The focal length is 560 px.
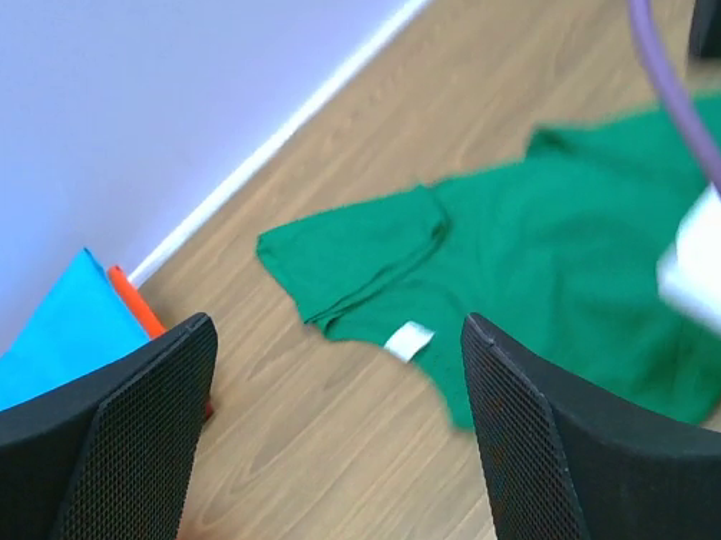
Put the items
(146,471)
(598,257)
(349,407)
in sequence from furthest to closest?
(349,407), (598,257), (146,471)

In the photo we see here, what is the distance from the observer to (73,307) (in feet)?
1.894

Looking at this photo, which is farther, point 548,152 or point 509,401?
point 548,152

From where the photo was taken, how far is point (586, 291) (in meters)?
0.430

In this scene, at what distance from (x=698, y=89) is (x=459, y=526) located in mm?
412

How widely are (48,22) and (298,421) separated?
1.454ft

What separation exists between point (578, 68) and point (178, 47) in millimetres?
422

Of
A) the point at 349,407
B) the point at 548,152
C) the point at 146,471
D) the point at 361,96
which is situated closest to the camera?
the point at 146,471

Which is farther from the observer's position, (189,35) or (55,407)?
(189,35)

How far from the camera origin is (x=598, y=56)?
54.9cm

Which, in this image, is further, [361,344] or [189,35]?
[189,35]

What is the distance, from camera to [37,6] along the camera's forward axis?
51.2 cm

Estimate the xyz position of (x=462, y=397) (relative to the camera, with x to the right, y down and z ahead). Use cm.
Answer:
(7.8, 9.8, 43.5)

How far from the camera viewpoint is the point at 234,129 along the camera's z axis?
27.32 inches

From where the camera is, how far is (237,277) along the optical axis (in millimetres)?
622

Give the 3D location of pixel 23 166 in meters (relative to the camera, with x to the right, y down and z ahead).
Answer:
(-0.351, -0.108, 0.577)

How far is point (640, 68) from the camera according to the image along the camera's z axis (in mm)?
520

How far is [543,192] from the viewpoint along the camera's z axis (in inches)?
19.48

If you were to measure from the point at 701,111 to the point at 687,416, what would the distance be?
0.262 m

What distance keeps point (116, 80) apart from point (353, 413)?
42.3 centimetres

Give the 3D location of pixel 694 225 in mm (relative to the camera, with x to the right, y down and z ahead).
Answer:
(133, -18, 222)

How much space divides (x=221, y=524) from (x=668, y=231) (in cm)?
43.1

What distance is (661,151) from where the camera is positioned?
464 mm
